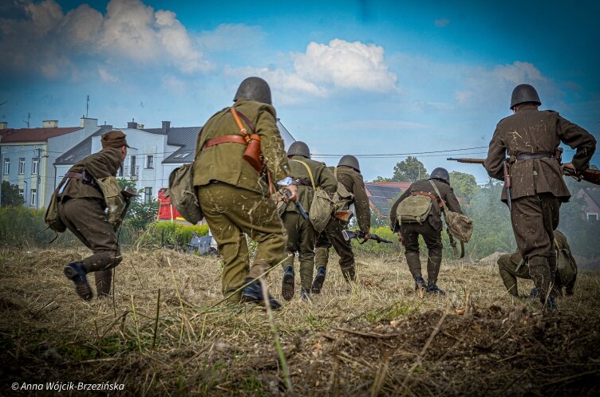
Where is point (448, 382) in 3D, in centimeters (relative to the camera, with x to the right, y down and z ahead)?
(69, 86, 289)

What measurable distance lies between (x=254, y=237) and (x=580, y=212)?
21.3 meters

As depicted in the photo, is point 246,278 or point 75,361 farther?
point 246,278

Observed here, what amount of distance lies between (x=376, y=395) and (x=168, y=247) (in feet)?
53.1

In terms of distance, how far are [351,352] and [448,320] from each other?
0.65 m

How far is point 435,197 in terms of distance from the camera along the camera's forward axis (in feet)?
28.9

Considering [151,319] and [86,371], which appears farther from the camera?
[151,319]

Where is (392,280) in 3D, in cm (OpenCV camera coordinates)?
(161, 143, 1082)

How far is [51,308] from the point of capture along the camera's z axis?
5578mm

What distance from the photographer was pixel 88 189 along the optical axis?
6812 mm

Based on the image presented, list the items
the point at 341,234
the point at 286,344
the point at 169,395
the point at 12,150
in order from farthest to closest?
the point at 12,150, the point at 341,234, the point at 286,344, the point at 169,395

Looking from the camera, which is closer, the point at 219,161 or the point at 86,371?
the point at 86,371

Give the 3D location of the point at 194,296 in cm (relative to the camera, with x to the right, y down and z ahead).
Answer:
(-110, 102, 644)

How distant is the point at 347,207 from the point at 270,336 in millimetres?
5085

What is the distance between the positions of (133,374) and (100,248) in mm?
3708

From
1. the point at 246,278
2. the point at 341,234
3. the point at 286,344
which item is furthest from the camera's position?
the point at 341,234

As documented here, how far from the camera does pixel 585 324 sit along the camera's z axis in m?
3.43

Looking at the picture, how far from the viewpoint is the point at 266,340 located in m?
3.75

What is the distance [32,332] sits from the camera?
397cm

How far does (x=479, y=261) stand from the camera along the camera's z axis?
18.2 m

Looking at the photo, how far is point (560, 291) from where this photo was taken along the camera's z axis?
7.48 meters

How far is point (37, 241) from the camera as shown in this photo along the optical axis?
65.3 feet

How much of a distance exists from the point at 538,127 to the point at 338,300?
8.64 feet
